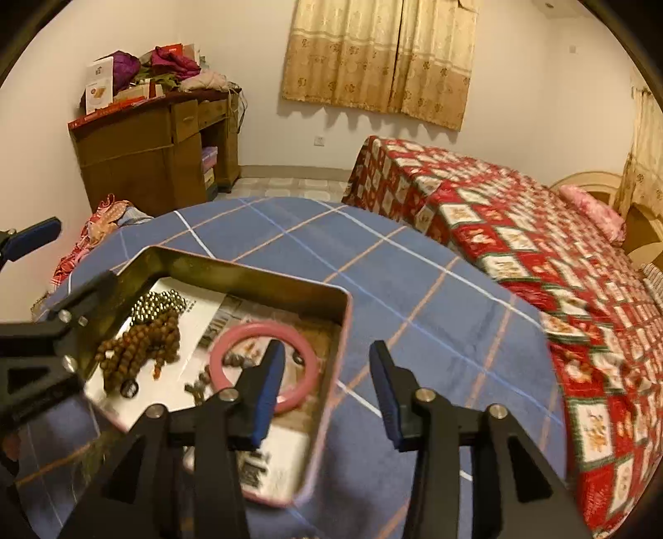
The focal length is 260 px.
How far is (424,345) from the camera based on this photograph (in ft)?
0.683

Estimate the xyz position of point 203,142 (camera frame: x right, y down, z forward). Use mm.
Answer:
(-812, -946, 1390)

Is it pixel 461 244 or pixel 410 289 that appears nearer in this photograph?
pixel 410 289

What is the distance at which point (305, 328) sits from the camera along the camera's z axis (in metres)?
0.210

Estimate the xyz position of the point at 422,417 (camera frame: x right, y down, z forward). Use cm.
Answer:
(3.2, 4.3, 6.9)

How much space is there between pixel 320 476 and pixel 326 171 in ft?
7.163

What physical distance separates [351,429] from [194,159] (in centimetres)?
127.1

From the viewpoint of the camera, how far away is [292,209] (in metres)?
0.349

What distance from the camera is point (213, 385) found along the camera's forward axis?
0.525ft

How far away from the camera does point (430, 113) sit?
5.268ft

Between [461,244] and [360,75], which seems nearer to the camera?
[461,244]

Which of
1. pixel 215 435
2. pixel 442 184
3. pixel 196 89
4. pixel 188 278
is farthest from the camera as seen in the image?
pixel 196 89

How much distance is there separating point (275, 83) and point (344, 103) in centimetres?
56.2

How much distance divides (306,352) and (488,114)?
2.600 m

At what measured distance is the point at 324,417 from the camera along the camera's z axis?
0.116 metres

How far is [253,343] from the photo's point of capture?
0.641 feet

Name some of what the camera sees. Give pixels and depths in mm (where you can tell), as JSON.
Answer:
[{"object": "open metal tin", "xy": [249, 272], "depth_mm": 198}, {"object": "metallic bead bracelet", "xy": [160, 307]}, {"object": "round table", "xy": [435, 290], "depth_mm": 256}, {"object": "red patterned cover", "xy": [539, 249], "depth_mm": 371}, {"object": "pink bangle", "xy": [311, 363]}]

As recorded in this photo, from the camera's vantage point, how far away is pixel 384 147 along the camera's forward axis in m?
0.894
